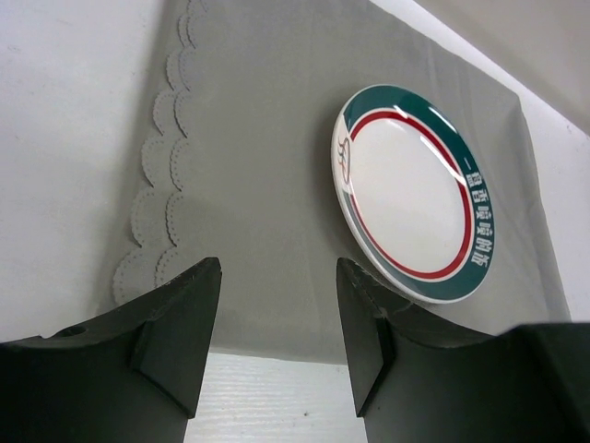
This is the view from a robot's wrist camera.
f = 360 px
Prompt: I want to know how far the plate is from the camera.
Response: The plate sits about 32.8 centimeters away.

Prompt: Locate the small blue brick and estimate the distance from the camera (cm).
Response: No small blue brick in view, so I can't say.

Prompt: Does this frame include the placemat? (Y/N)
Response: Y.

